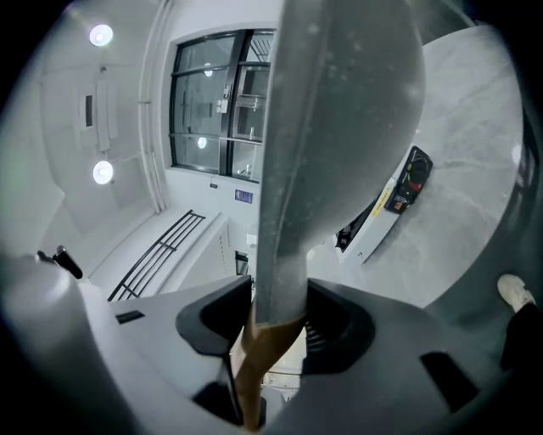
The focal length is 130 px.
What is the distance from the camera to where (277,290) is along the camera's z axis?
6.8cm

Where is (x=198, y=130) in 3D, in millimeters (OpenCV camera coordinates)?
(-1917, -2167, 2570)

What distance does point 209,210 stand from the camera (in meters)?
3.422

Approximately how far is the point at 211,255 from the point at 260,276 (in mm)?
3640

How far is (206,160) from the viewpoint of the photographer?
9.821ft

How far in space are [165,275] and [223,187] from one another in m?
2.297

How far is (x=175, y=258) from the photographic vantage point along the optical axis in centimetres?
223.5

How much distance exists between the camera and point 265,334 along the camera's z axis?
0.066 meters

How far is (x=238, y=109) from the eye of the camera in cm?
217.7

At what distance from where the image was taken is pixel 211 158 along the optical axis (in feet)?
9.685

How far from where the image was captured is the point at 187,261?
2.325 metres

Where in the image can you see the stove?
(386,204)

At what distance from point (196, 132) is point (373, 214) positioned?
386.8cm

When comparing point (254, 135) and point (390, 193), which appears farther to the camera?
point (254, 135)

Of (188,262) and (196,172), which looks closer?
(188,262)

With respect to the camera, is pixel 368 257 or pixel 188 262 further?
pixel 188 262

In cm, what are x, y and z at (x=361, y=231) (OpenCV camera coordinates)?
(21.2, 3.5, 27.9)

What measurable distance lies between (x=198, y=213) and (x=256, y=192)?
2058 mm
